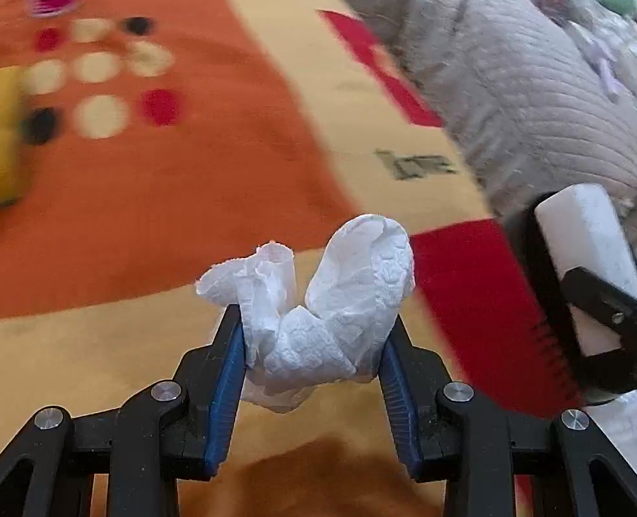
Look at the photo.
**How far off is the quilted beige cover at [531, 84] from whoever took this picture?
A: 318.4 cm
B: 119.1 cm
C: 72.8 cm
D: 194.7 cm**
C

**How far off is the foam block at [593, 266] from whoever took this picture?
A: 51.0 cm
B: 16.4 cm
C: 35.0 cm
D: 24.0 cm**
B

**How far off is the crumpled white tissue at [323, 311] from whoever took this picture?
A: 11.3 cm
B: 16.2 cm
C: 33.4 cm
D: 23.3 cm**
A

